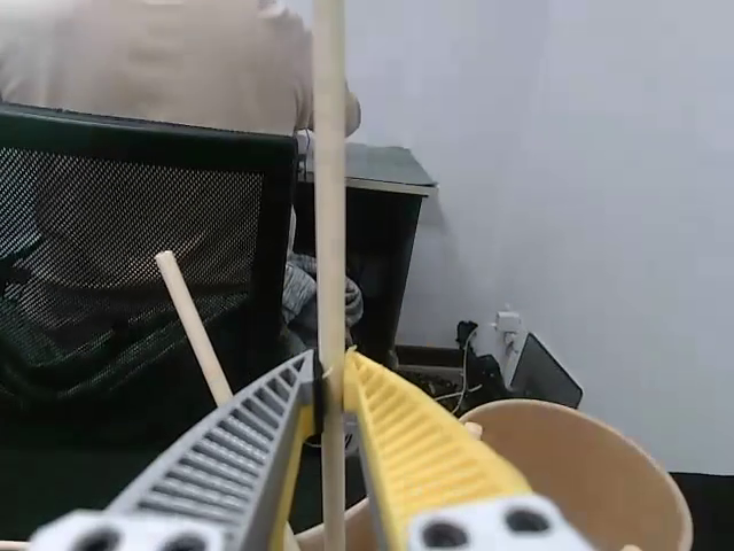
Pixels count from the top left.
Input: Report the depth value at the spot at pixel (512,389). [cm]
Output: 144.6 centimeters
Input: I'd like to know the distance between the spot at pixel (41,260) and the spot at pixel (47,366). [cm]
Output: 13.7 centimeters
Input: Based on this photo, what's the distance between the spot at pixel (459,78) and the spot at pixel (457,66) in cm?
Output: 3.3 centimeters
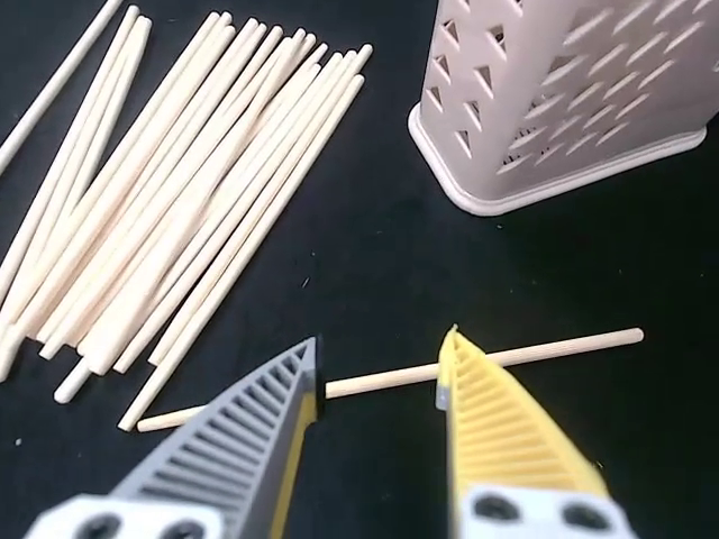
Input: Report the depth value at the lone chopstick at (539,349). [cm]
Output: 19.5 centimeters
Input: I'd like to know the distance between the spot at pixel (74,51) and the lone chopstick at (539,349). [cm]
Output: 26.4 centimeters
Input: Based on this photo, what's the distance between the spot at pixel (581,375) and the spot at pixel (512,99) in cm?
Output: 10.6 centimeters
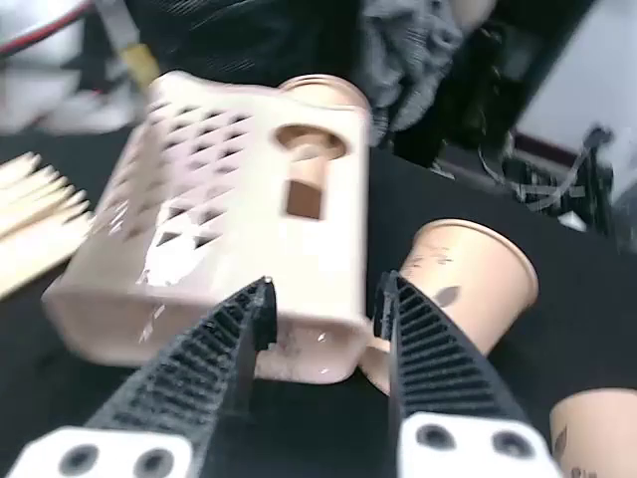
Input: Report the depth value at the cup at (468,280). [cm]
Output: 23.4 centimeters
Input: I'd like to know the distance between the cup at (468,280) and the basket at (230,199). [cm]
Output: 13.1 centimeters
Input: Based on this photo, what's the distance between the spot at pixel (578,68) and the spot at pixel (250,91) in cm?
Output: 130.4 centimeters
